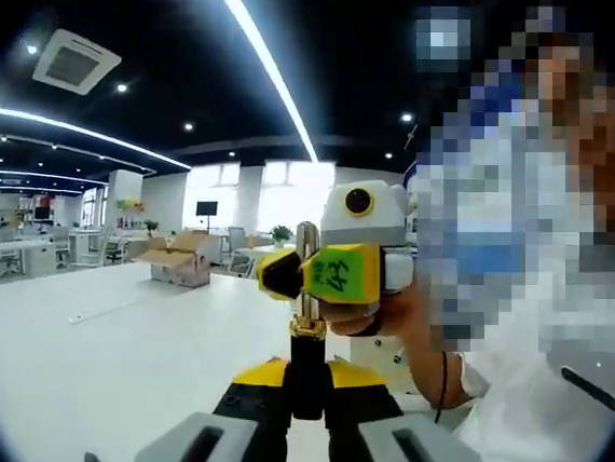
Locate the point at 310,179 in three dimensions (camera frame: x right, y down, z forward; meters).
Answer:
(0.061, -1.174, 5.125)

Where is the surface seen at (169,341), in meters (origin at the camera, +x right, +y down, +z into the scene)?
(-0.271, 0.209, 0.346)

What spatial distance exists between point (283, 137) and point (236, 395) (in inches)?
185.05

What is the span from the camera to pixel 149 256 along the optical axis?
0.704m

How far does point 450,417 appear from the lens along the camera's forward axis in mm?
181

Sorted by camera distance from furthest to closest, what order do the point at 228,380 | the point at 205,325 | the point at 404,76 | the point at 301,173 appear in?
the point at 301,173 > the point at 404,76 > the point at 205,325 > the point at 228,380

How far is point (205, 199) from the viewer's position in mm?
5483

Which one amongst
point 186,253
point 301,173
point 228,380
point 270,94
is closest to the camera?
point 228,380

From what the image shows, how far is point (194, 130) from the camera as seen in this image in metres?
3.757

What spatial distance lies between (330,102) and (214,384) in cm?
354.9

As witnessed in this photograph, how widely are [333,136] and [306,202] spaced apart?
1.615 meters

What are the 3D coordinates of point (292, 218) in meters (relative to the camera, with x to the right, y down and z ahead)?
(-0.324, -0.277, 5.070)

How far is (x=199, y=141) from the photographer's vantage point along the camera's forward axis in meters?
4.300

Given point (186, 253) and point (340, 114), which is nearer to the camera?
point (186, 253)

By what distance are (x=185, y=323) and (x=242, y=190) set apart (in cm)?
525.5

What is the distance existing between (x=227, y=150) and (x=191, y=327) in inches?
203.20

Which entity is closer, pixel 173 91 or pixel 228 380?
pixel 228 380

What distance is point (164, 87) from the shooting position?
2.297 m

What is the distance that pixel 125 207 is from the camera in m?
3.507

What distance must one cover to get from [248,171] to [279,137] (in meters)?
1.486

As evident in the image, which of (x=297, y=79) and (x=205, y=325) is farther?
(x=297, y=79)

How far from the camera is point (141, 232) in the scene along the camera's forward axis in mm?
3758

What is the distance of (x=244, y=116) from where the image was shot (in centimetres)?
347.7
